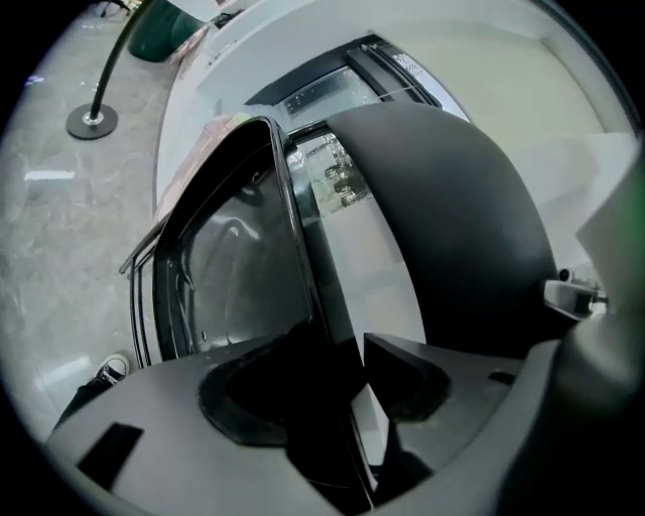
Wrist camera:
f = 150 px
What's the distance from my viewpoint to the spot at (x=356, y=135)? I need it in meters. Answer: about 0.142 m
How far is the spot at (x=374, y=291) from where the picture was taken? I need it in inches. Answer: about 8.1 in
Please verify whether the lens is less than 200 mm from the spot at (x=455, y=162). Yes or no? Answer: yes
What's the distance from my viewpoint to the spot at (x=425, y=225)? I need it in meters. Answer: about 0.121 m
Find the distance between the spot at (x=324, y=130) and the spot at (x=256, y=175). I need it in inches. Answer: about 4.1 in
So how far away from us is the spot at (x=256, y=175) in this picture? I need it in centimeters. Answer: about 17.3 cm
